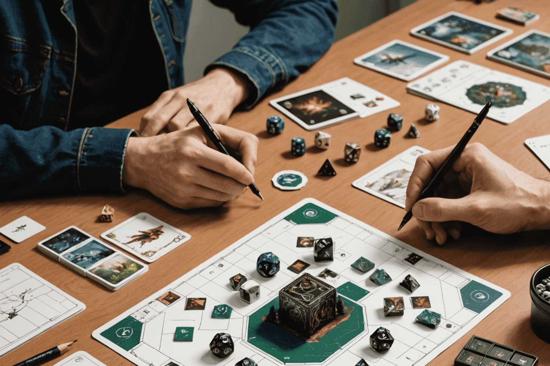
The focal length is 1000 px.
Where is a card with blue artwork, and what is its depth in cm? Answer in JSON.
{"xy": [548, 55], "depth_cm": 102.8}
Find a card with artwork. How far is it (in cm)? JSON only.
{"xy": [460, 33], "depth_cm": 107.0}
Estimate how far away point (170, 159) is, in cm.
84.9
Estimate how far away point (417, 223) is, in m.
0.835
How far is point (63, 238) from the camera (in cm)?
82.5
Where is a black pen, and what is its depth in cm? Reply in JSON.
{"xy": [448, 162], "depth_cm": 81.7}
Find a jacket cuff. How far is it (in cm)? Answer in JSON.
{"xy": [102, 159], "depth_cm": 86.3}
